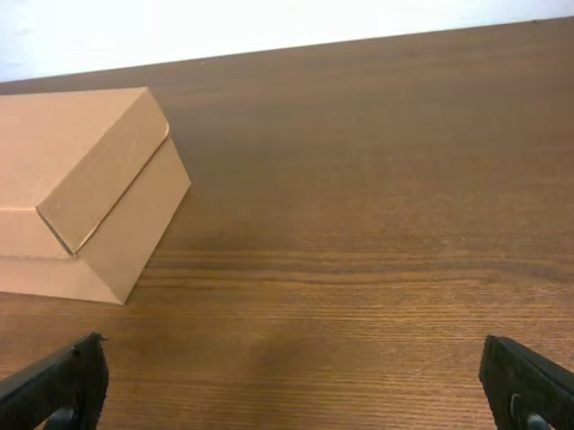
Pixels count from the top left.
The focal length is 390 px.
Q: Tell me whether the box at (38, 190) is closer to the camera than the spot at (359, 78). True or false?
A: True.
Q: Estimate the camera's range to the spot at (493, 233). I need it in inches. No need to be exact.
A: 11 in.
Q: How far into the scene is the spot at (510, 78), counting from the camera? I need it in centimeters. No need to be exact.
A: 42 cm.
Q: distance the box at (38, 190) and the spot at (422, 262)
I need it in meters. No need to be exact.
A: 0.24 m.
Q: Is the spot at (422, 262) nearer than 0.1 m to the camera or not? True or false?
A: False.
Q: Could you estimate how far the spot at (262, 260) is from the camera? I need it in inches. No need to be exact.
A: 11 in.
